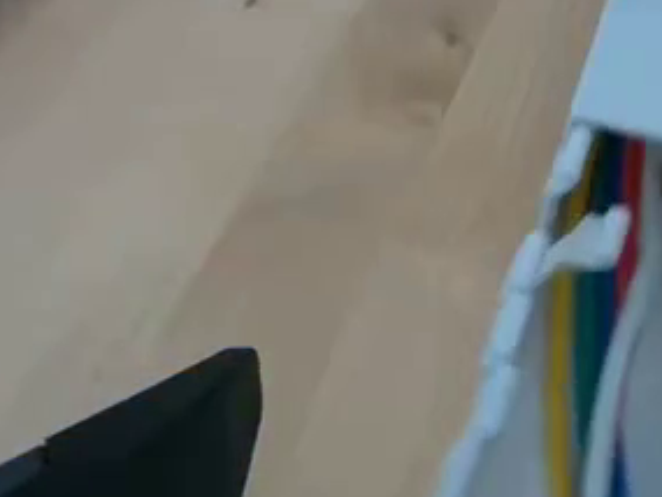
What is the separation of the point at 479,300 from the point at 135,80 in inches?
5.13

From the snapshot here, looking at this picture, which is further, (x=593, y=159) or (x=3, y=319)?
(x=3, y=319)

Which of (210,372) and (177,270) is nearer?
(210,372)

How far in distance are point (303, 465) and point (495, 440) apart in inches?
1.65

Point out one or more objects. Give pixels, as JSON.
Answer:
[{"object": "cables", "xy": [595, 407]}]

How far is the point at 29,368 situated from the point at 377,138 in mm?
105

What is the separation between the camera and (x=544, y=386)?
16.6cm

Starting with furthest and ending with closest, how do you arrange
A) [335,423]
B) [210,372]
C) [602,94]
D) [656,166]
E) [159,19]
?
1. [159,19]
2. [656,166]
3. [335,423]
4. [602,94]
5. [210,372]

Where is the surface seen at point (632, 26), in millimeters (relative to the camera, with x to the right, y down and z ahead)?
(65, -48, 154)

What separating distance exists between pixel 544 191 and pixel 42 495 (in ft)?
0.51

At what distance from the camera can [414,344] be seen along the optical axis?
0.583 ft

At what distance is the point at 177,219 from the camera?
0.21 meters

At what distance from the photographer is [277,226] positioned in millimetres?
204

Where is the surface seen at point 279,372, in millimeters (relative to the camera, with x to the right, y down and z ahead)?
(-11, 29, 180)

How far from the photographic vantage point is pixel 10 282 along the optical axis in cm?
20.6

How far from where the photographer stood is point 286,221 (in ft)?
0.67

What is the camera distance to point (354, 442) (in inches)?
6.57

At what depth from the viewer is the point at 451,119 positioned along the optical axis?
216 mm
